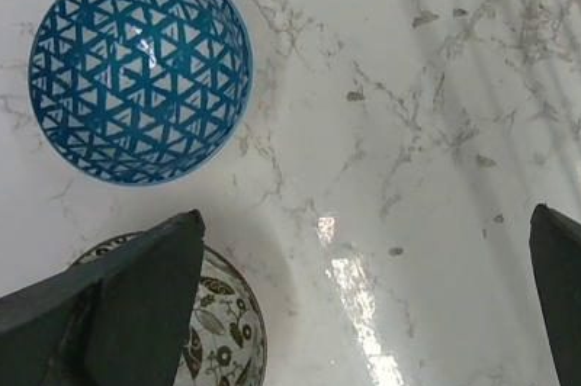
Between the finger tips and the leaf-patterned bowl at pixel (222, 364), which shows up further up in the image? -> the finger tips
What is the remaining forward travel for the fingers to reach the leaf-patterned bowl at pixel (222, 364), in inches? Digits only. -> 1.2
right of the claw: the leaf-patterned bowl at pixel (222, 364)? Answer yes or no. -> no
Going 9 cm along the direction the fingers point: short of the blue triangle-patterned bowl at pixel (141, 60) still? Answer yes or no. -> yes
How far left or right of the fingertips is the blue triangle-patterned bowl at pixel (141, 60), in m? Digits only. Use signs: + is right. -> -0.134
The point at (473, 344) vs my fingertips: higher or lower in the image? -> lower
